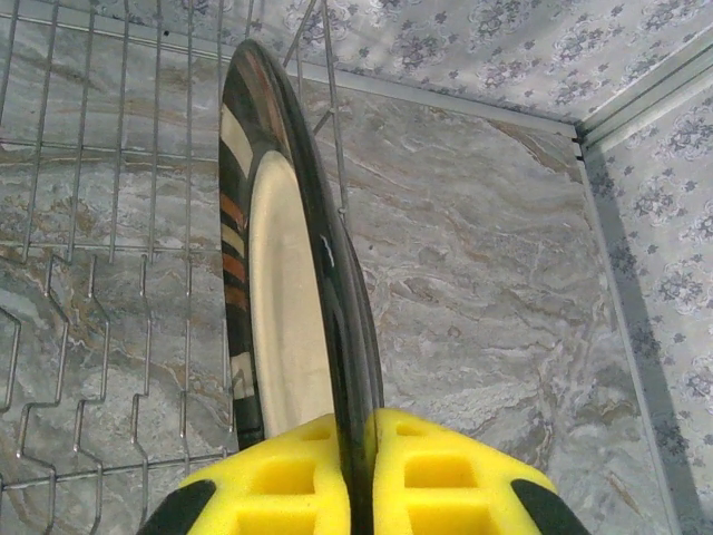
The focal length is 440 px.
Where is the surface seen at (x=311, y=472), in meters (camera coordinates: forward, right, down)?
(0.070, -0.008, 0.033)

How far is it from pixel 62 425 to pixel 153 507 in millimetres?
82

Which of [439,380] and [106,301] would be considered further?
[439,380]

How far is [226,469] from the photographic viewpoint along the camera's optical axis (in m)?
0.07

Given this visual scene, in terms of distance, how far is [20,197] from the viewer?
1.046 ft

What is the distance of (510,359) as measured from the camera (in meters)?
0.44

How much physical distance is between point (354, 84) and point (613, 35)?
0.29 meters

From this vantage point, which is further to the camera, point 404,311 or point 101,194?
point 404,311

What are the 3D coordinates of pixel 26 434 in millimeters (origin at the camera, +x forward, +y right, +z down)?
(279, -215, 107)

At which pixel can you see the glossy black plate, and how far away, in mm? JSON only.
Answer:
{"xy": [279, 323], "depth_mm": 211}

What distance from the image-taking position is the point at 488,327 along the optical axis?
1.445 feet

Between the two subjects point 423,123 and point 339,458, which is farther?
point 423,123

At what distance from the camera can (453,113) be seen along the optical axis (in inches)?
20.52

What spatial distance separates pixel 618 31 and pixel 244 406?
541 mm

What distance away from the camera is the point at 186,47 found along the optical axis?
1.357ft

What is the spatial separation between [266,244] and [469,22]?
38.0 cm

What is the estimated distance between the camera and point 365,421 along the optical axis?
70 millimetres

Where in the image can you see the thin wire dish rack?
(100, 223)

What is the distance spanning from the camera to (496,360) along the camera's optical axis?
431mm
